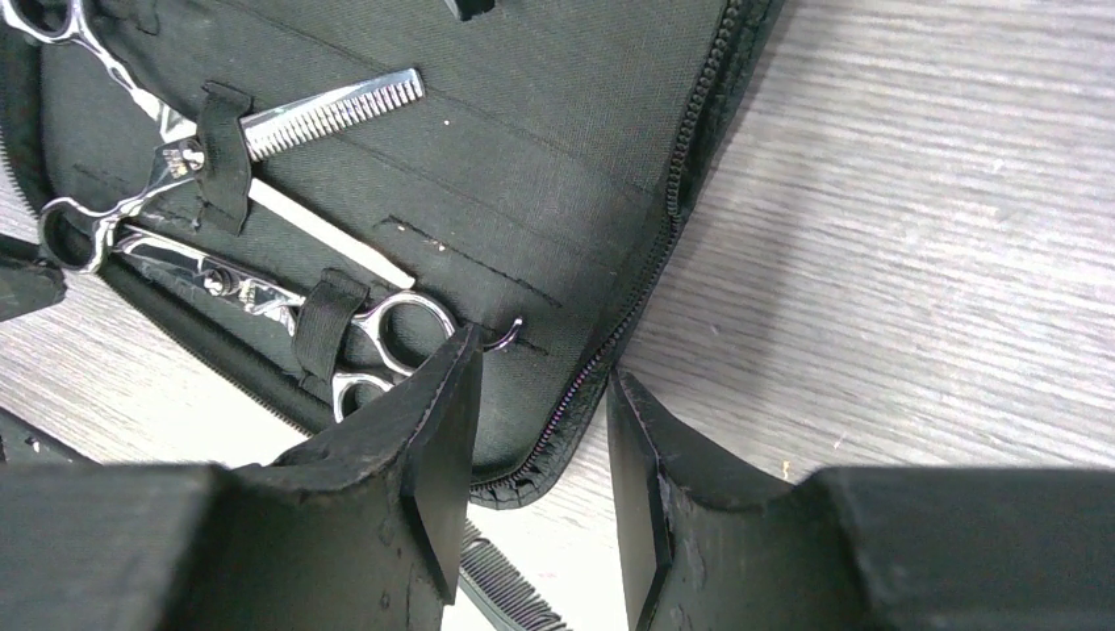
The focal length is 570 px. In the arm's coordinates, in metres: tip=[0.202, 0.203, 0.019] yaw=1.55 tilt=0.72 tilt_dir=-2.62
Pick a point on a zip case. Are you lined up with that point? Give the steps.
Zip case: at (513, 183)
Going straight down, the gripper lands at: (557, 374)
Offset right in the picture: about -0.011 m
Offset up in the picture: about 0.051 m
Picture right, in the arm's axes = (cos(yaw), sin(yaw)) = (cos(1.55), sin(1.55)) = (0.021, 1.000)
Picture up, in the arm's axes = (-sin(yaw), cos(yaw)) = (-1.000, 0.021)
Move = offset right * picture right + offset up * picture up = -0.011 * (0.021, 1.000) + 0.051 * (-1.000, 0.021) = (-0.051, -0.010) m
Target = tip + move = (0.202, 0.203) + (-0.051, -0.010) = (0.151, 0.193) m
Distance to move = sqrt((-0.051)^2 + (-0.010)^2) = 0.052 m
Lined up (within 0.02 m)? 0.052 >= 0.02, so no
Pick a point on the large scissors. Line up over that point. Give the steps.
Large scissors: at (179, 158)
Going straight down, the gripper lands at: (557, 374)
Offset right in the picture: about -0.124 m
Offset up in the picture: about 0.055 m
Picture right, in the arm's axes = (cos(yaw), sin(yaw)) = (cos(1.55), sin(1.55)) = (0.021, 1.000)
Picture up, in the arm's axes = (-sin(yaw), cos(yaw)) = (-1.000, 0.021)
Move = offset right * picture right + offset up * picture up = -0.124 * (0.021, 1.000) + 0.055 * (-1.000, 0.021) = (-0.058, -0.123) m
Target = tip + move = (0.202, 0.203) + (-0.058, -0.123) = (0.144, 0.080) m
Distance to move = sqrt((-0.058)^2 + (-0.123)^2) = 0.136 m
Lined up already (within 0.02 m)? 0.136 >= 0.02, so no
